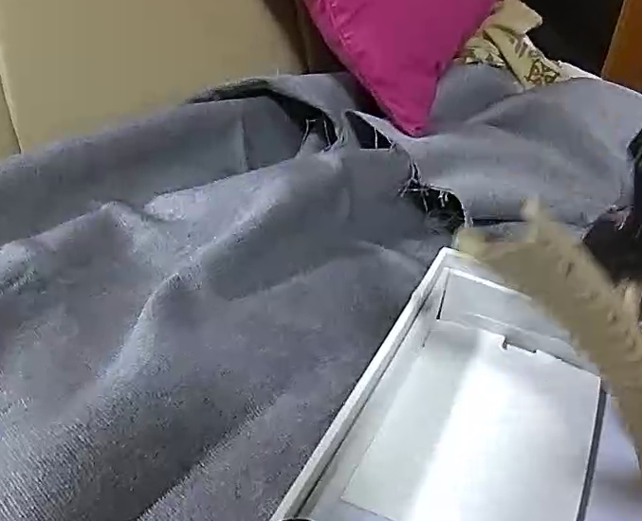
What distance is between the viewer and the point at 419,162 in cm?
36.8

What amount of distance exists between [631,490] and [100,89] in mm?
338

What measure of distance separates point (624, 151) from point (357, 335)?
0.359 meters

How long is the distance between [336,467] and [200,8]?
1.066 ft

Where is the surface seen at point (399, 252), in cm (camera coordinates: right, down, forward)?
(4.5, -0.6, 33.6)

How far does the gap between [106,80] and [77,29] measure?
4.0 cm

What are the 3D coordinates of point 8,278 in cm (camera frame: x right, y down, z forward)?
(-14.0, 0.1, 23.7)

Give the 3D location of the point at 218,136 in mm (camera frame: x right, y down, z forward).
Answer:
(-61, -79, 354)

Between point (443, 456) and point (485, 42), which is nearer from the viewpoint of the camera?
point (443, 456)

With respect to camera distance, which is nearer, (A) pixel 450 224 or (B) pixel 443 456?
(B) pixel 443 456

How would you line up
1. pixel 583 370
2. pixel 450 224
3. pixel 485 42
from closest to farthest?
pixel 583 370 < pixel 450 224 < pixel 485 42

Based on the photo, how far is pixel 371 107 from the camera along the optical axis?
1.326 feet

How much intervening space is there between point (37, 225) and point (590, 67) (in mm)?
802

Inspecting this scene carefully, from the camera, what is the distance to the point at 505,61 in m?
0.539

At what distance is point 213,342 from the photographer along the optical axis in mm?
220

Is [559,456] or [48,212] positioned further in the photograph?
[48,212]

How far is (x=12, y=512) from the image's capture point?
14.7 cm

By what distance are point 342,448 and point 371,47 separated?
0.924 feet

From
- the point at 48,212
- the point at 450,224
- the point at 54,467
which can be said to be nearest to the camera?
the point at 54,467

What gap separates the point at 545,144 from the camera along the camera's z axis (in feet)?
1.469

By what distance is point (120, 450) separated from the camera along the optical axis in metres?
0.171

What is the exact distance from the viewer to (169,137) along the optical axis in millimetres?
333

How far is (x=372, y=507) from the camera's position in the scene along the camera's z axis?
6.76 inches
